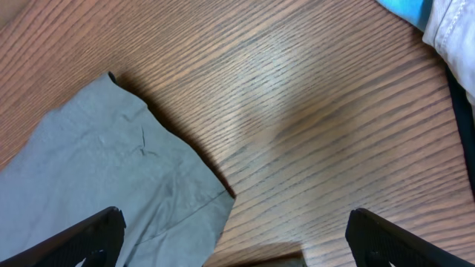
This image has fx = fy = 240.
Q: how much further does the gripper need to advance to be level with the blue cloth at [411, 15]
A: about 0.132 meters
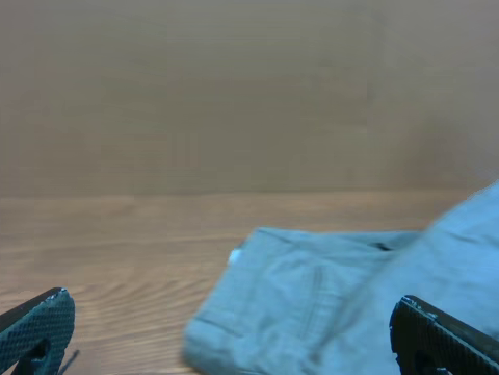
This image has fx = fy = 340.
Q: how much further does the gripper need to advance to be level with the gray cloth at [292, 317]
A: about 0.163 meters
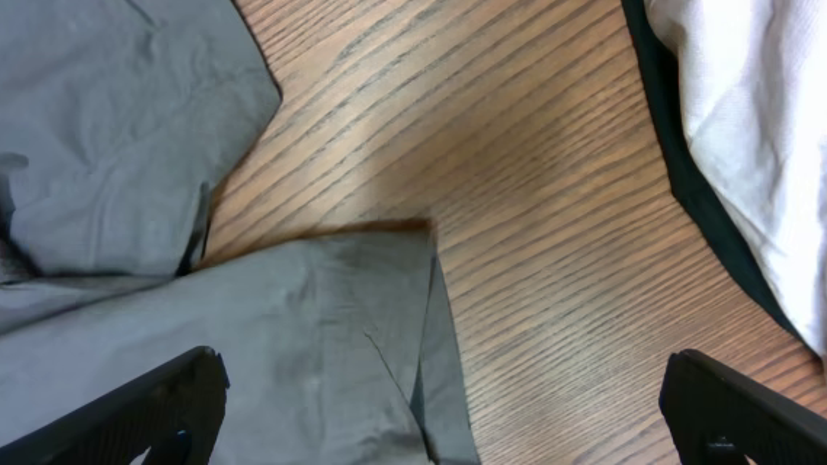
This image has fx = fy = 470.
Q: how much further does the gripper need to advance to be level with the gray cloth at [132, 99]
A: about 0.171 meters
